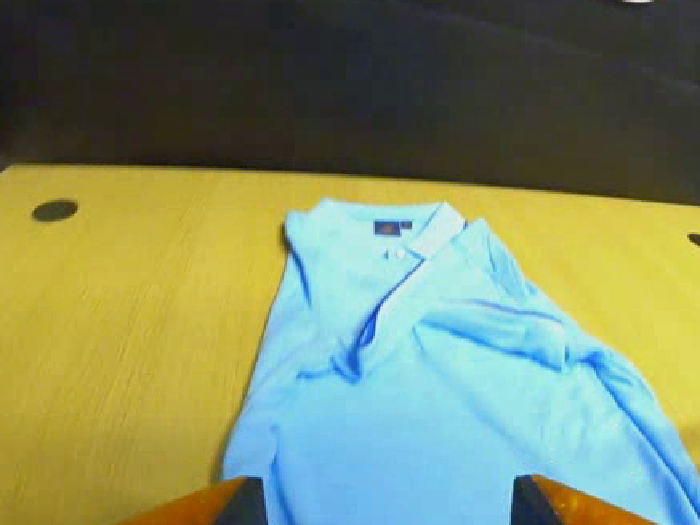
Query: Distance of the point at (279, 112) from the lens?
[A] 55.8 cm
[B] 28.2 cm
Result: [A]
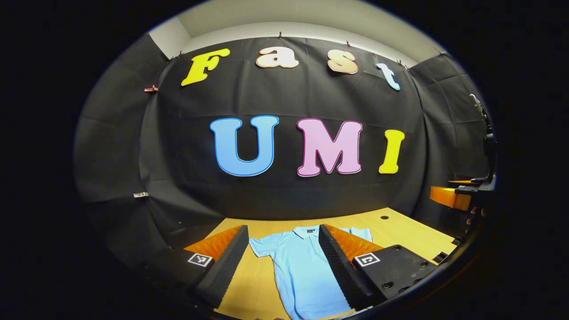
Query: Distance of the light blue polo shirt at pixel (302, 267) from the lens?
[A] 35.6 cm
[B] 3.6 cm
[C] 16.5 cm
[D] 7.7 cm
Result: [A]
